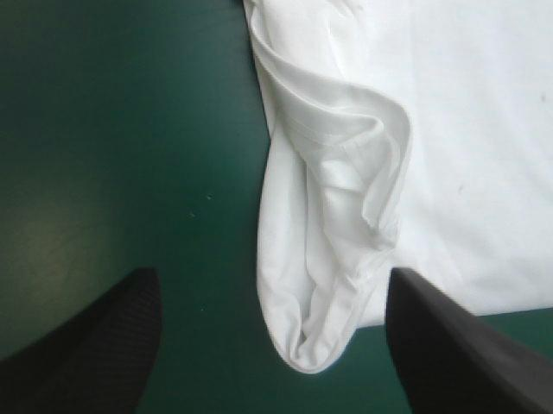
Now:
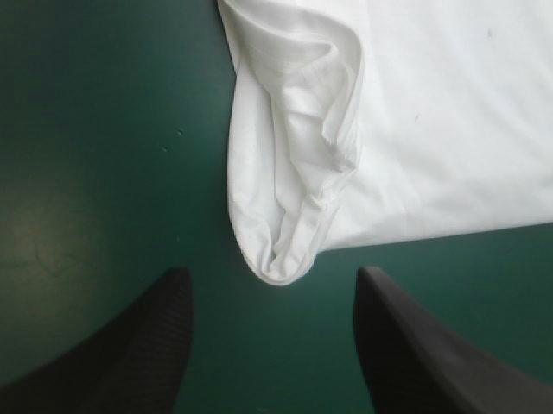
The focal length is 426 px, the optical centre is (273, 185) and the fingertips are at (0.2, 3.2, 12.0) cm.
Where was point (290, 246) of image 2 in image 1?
[322, 330]
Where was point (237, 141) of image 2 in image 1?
[268, 211]
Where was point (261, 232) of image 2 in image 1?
[290, 311]
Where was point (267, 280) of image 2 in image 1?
[295, 367]
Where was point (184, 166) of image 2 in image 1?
[212, 233]
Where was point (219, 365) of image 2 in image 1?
out of view
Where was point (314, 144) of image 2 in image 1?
[351, 219]
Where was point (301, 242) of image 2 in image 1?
[334, 327]
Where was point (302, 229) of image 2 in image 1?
[335, 311]
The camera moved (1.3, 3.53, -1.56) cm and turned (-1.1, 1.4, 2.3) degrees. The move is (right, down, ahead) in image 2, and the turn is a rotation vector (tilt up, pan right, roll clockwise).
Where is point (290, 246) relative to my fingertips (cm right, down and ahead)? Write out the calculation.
In image 1: (322, 330)
Lens distortion: small
Without the rotation = (322, 330) rotated by (1.1, -1.4, -2.3) degrees = (317, 319)
Parallax in y = 319 − 246 = 73 px
Pixels from centre = 319 − 185 = 134 px
Depth = (focal length × move down − pixels from centre × move ahead) ÷ parallax = (426 × 3.53 − 134 × (-1.56)) ÷ 73 = (1503.78 − (-209.04)) ÷ 73 = 1712.82 ÷ 73 = 23.5 cm
Right of the camera = (x − centre x) × depth ÷ focal length = (290 − 273) × 23.5 ÷ 426 = 0.9 cm
Down from the camera = (y − centre y) × depth ÷ focal length = (246 − 185) × 23.5 ÷ 426 = 3.4 cm
From the fingertips = (right, down, depth) − fingertips = (0.9, 3.4, 23.5) − (0.2, 3.2, 12.0) = (0.7, 0.2, 11.5) cm
Between the fingers? no
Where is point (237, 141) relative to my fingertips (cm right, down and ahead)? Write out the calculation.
In image 1: (268, 211)
Lens distortion: small
Without the rotation = (268, 211) rotated by (1.1, -1.4, -2.3) degrees = (258, 203)
Parallax in y = 203 − 141 = 62 px
Pixels from centre = 203 − 185 = 18 px
Depth = (focal length × move down − pixels from centre × move ahead) ÷ parallax = (426 × 3.53 − 18 × (-1.56)) ÷ 62 = (1503.78 − (-28.08)) ÷ 62 = 1531.86 ÷ 62 = 24.7 cm
Right of the camera = (x − centre x) × depth ÷ focal length = (237 − 273) × 24.7 ÷ 426 = -2.1 cm
Down from the camera = (y − centre y) × depth ÷ focal length = (141 − 185) × 24.7 ÷ 426 = -2.6 cm
From the fingertips = (right, down, depth) − fingertips = (-2.1, -2.6, 24.7) − (0.2, 3.2, 12.0) = (-2.3, -5.8, 12.7) cm
Between the fingers? no
